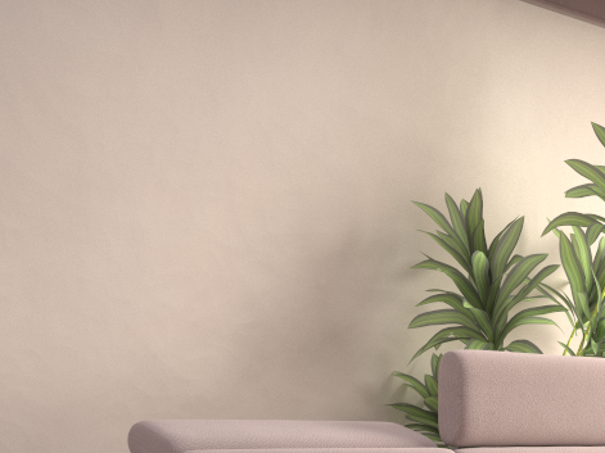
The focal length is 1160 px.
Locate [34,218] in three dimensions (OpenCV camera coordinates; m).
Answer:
(-0.73, -0.01, 3.42)

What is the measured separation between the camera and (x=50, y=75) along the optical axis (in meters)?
3.41

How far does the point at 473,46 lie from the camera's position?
4.14m

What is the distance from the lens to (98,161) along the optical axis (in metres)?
3.50

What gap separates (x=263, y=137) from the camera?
12.4 ft

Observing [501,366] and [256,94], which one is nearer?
[501,366]

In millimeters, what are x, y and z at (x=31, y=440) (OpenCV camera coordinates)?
(-791, 628, 3475)

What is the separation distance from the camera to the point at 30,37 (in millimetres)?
3374

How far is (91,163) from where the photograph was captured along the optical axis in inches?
138

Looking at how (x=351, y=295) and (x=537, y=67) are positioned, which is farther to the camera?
(x=537, y=67)

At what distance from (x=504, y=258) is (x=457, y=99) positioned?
595 millimetres

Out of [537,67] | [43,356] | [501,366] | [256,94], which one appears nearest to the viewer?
[501,366]

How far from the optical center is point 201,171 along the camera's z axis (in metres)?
3.67

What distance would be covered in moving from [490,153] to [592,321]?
0.85 metres

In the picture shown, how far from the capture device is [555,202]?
4.43 metres

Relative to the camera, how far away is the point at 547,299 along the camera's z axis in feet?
14.7

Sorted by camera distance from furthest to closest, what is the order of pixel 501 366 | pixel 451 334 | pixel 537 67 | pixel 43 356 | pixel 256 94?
pixel 537 67 → pixel 451 334 → pixel 256 94 → pixel 43 356 → pixel 501 366

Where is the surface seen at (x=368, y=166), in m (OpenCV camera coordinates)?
(0.22, -0.19, 3.98)

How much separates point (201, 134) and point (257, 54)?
0.30 m

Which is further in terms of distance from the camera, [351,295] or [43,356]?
[351,295]

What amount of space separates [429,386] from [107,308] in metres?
1.13

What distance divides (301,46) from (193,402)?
114 cm

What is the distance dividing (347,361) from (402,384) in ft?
0.87
